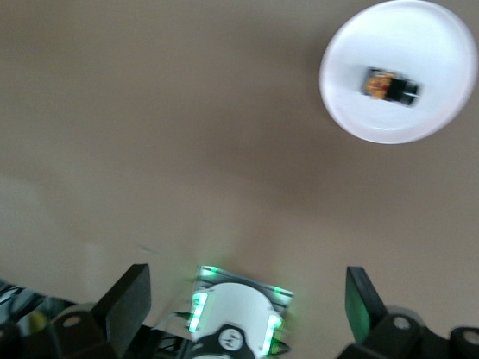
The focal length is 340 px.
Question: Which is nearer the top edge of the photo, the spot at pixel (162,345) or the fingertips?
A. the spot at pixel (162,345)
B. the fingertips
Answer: B.

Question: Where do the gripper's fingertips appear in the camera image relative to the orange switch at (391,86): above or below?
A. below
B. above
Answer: A.

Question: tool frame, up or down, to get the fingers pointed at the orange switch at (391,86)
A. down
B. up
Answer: B.

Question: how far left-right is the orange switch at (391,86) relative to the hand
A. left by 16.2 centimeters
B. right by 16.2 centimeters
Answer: B.

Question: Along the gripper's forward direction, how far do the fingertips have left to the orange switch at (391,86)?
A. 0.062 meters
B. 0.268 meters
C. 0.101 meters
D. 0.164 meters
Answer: B.

